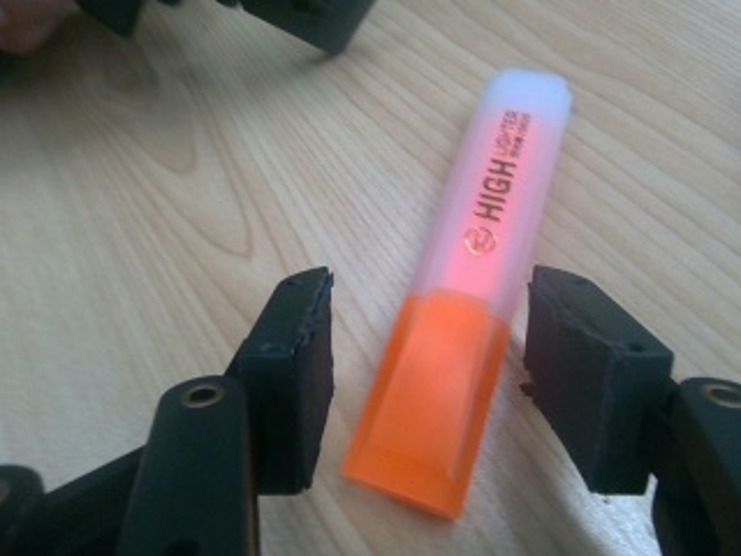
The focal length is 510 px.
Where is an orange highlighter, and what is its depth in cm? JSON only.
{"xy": [411, 457], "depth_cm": 9.5}
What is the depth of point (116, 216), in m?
0.145
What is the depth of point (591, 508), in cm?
9.7
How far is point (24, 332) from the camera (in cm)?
12.7
